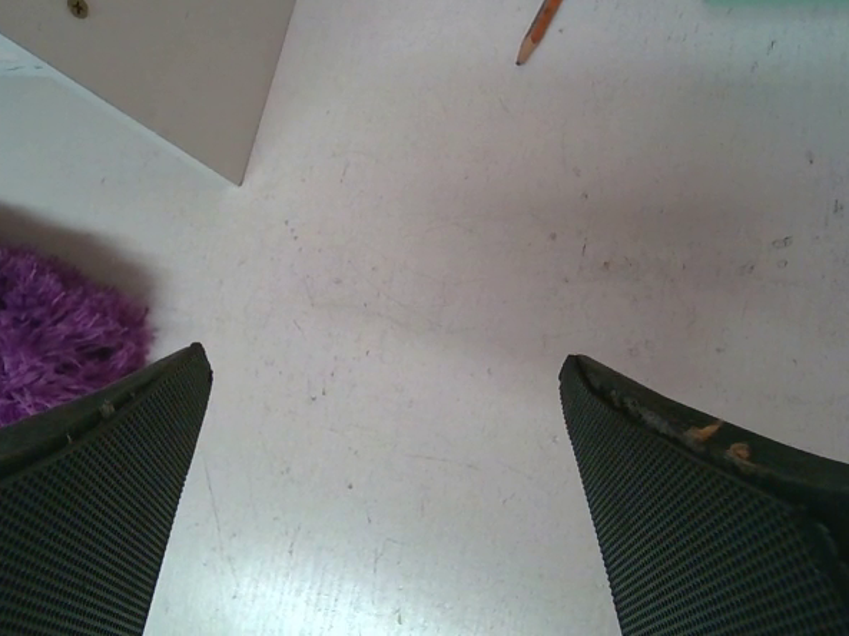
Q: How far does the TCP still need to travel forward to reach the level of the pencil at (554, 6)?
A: 0.194 meters
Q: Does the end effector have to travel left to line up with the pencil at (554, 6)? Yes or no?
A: No
